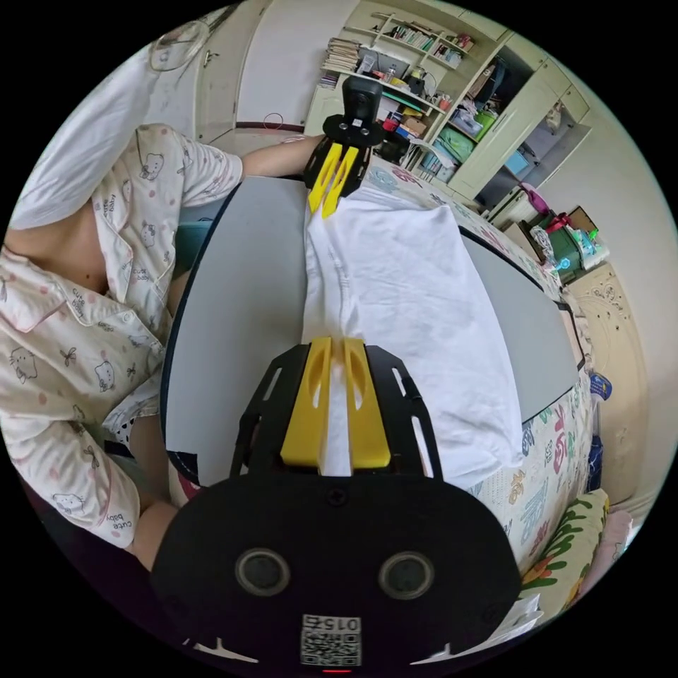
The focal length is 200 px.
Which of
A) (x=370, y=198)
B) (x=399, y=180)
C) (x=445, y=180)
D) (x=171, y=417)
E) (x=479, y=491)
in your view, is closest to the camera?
(x=171, y=417)

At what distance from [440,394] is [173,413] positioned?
0.467m

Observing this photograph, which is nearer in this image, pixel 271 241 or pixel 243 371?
pixel 243 371

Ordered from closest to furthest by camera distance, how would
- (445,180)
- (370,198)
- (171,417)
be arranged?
(171,417) → (370,198) → (445,180)

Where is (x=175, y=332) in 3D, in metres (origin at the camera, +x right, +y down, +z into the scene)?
(-0.280, -0.019, 0.284)

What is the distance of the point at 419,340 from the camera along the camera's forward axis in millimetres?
388

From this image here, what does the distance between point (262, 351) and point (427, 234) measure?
24.05 inches

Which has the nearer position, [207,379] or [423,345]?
[207,379]

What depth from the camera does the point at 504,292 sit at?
63.8cm

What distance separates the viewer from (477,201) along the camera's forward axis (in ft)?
10.214

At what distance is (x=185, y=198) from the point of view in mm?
424

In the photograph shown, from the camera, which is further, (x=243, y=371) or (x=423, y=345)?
(x=423, y=345)

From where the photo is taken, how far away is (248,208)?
1.383 feet

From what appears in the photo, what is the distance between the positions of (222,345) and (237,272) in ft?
0.500

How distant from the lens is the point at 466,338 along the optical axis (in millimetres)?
435

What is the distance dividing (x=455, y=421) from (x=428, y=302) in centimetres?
26.8

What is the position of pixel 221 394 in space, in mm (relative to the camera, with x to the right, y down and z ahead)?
(-177, 79, 275)

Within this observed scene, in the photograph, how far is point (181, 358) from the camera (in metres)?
0.275

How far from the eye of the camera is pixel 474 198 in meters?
3.056

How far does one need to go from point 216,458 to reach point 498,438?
619 mm

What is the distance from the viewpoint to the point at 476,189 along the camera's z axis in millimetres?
2833

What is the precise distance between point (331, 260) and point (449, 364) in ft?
1.076

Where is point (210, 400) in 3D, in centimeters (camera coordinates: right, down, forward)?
(-19.3, 8.8, 26.7)
